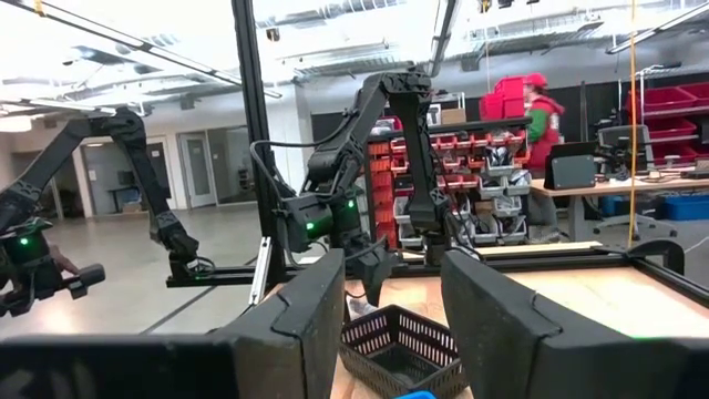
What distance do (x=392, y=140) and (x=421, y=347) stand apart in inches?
79.34

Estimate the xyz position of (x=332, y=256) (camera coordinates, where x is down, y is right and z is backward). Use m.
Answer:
(0.015, -0.006, -0.099)

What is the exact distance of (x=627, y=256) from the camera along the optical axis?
2.160ft

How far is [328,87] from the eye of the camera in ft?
16.029

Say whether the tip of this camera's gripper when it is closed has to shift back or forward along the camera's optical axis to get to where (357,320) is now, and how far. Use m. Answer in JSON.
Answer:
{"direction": "forward", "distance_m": 0.349}

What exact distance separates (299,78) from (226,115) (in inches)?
43.68

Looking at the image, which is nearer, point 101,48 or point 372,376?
point 372,376

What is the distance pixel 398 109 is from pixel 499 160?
169.9 cm

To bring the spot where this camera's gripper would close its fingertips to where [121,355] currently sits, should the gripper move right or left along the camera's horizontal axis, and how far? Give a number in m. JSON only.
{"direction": "left", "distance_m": 0.033}

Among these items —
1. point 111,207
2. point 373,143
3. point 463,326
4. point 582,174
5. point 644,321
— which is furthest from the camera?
point 111,207

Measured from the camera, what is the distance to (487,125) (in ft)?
6.990

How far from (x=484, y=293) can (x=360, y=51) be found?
4850 mm

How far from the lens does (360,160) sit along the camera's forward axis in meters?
0.535

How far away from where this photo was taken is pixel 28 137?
14.825 ft

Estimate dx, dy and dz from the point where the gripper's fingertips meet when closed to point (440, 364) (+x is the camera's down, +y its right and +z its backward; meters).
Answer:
(0.173, 0.090, -0.314)

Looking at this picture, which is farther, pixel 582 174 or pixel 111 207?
pixel 111 207

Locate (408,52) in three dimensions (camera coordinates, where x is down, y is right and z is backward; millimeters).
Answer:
(-1900, 669, -4571)

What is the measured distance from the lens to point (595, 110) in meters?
4.067

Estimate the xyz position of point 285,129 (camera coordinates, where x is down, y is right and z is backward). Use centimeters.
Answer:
(-98.7, -95.7, -488.6)

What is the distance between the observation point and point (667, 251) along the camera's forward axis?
653mm

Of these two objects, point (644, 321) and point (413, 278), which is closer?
point (644, 321)

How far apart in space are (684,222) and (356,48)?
3718 millimetres

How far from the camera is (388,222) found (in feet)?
7.786

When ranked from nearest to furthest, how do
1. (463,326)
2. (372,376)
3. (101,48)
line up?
(463,326) < (372,376) < (101,48)

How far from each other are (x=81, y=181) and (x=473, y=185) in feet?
16.184

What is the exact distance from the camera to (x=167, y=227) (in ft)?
2.496

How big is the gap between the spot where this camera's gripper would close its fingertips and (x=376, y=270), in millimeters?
427
